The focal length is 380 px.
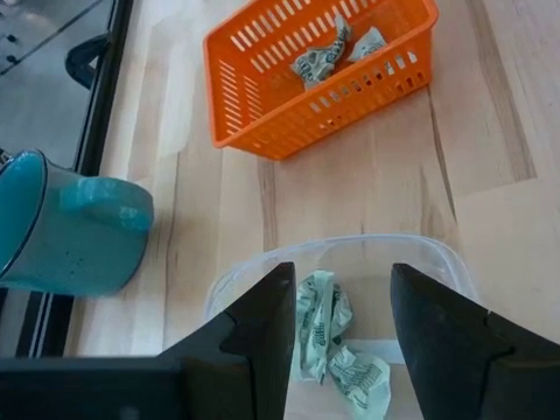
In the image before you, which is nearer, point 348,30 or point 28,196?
point 348,30

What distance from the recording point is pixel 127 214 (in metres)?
0.304

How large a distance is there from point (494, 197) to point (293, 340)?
0.507 ft

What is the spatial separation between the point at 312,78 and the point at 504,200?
0.162 metres

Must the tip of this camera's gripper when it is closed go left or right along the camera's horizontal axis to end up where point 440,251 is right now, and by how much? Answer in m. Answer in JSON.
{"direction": "right", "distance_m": 0.070}

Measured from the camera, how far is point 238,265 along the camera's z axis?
0.279 metres

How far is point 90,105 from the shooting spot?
18.51 inches

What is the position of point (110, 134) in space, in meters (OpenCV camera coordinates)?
(-0.194, -0.087, 0.451)

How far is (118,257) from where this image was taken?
1.060 feet

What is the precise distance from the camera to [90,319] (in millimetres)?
358

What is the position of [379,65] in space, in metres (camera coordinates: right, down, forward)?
(0.057, -0.081, 0.210)

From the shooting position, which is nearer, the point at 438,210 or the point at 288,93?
the point at 438,210

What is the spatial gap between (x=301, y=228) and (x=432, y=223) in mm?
88

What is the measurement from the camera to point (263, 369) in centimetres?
6.5

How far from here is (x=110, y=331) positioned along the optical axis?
33.7cm

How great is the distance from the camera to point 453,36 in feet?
0.789

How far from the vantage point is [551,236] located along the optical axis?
0.173m

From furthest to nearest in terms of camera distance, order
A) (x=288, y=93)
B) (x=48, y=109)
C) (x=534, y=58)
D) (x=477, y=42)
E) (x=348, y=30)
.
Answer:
(x=48, y=109) → (x=288, y=93) → (x=348, y=30) → (x=477, y=42) → (x=534, y=58)

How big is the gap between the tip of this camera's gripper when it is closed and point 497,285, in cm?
11.7

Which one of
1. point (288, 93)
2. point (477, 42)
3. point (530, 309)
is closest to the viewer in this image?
point (530, 309)

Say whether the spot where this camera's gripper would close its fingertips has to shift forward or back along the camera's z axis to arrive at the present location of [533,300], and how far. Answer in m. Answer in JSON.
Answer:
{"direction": "forward", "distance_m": 0.061}

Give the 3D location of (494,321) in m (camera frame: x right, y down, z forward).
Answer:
(0.040, 0.021, 0.067)

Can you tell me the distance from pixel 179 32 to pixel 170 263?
0.911ft

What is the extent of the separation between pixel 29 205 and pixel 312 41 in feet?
0.893

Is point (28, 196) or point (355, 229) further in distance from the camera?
point (28, 196)

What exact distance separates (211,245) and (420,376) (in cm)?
23.6

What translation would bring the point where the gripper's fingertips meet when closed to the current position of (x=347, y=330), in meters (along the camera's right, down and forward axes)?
(0.020, 0.050, 0.108)
